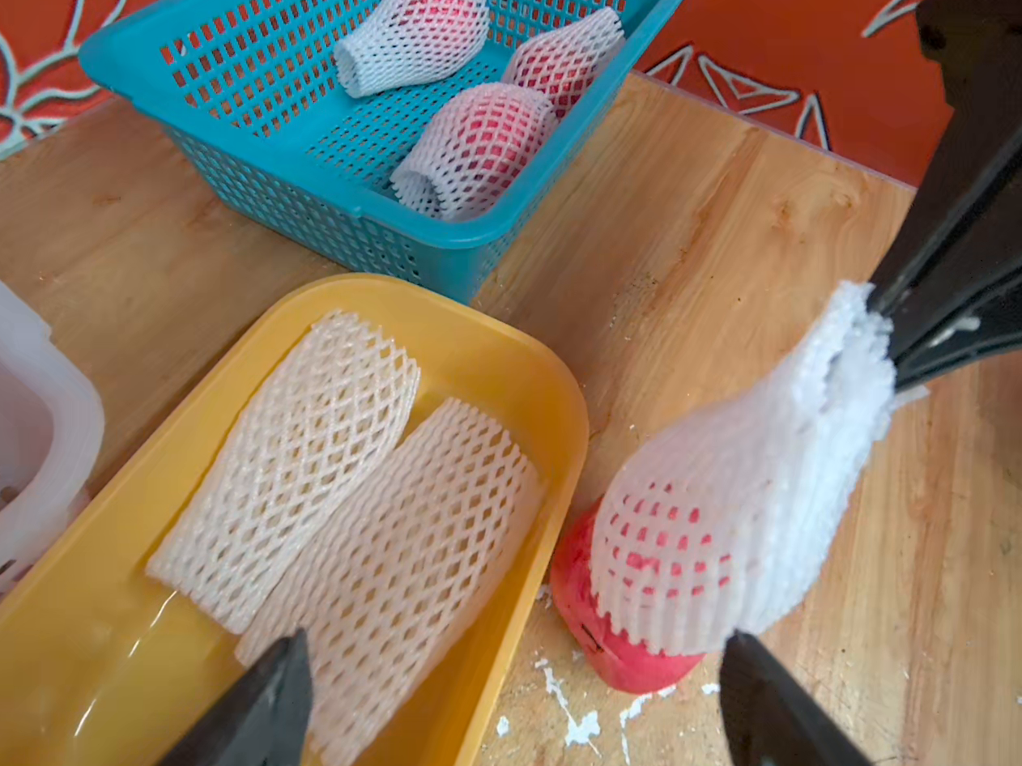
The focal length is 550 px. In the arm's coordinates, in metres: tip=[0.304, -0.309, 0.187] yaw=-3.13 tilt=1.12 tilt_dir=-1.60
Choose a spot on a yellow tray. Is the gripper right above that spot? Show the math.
Yellow tray: at (98, 663)
Where the gripper would land: (489, 724)
Offset right in the picture ≈ -0.158 m
Offset up in the picture ≈ 0.023 m
Picture right, in the arm's axes = (cos(yaw), sin(yaw)) = (cos(-3.13), sin(-3.13)) = (-1.000, -0.012)
Picture up, in the arm's axes = (-sin(yaw), cos(yaw)) = (0.012, -1.000)
Move = offset right * picture right + offset up * picture up = -0.158 * (-1.000, -0.012) + 0.023 * (0.012, -1.000) = (0.158, -0.021) m
Goal = tip + move = (0.304, -0.309) + (0.158, -0.021) = (0.462, -0.330) m
Length of the move = sqrt(0.158^2 + (-0.021)^2) = 0.159 m
Lined up (within 0.02 m)? 0.159 >= 0.02, so no
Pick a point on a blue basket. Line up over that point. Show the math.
Blue basket: at (217, 59)
Where the gripper would land: (489, 724)
Offset right in the picture ≈ -0.192 m
Offset up in the picture ≈ 0.349 m
Picture right, in the arm's axes = (cos(yaw), sin(yaw)) = (cos(-3.13), sin(-3.13)) = (-1.000, -0.012)
Picture up, in the arm's axes = (-sin(yaw), cos(yaw)) = (0.012, -1.000)
Move = offset right * picture right + offset up * picture up = -0.192 * (-1.000, -0.012) + 0.349 * (0.012, -1.000) = (0.196, -0.347) m
Goal = tip + move = (0.304, -0.309) + (0.196, -0.347) = (0.500, -0.656) m
Length of the move = sqrt(0.196^2 + (-0.347)^2) = 0.399 m
Lined up before the move (within 0.02 m)? 0.399 >= 0.02, so no
